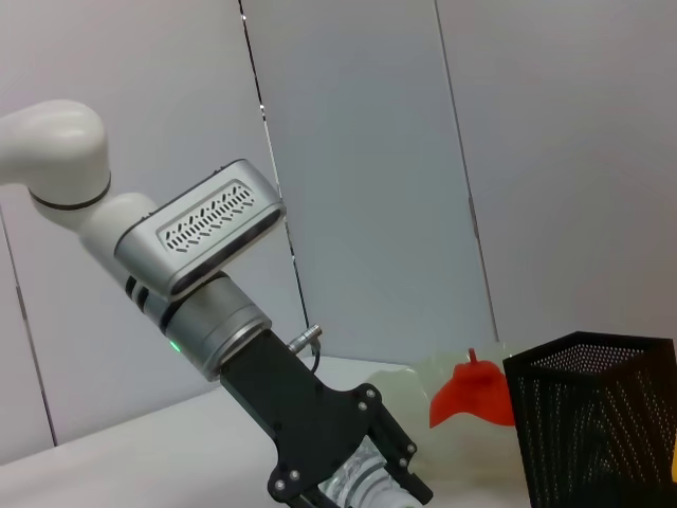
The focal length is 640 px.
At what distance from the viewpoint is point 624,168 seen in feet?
1.952

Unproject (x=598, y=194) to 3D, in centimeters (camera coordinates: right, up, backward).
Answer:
(24.3, 5.9, -62.1)

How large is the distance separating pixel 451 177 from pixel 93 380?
0.566m

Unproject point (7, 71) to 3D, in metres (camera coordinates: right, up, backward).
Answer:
(-0.450, 0.245, -0.861)

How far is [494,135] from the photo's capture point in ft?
2.309

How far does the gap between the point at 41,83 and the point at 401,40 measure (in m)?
0.493

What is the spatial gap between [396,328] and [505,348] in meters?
0.259

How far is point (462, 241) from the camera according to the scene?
0.773 meters

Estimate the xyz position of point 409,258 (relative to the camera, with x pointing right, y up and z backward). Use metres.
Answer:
(0.086, -0.004, -0.857)

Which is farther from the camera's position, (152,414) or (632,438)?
(152,414)

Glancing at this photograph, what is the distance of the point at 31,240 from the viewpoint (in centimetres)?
86.9

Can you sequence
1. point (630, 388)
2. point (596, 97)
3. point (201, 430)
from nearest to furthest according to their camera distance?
point (630, 388) → point (596, 97) → point (201, 430)

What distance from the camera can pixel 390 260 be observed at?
2.915 ft

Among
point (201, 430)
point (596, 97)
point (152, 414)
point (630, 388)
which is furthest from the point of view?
point (152, 414)

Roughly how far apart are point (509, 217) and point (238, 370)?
411mm

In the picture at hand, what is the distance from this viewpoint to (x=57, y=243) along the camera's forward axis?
887 millimetres

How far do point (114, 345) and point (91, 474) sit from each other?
9.42 inches

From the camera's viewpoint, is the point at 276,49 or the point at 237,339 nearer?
the point at 237,339

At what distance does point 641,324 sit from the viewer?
616 millimetres

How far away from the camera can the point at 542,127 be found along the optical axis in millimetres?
654

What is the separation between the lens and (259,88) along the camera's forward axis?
106.0 cm

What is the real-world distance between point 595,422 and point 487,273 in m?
0.398

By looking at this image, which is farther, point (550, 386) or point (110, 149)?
point (110, 149)
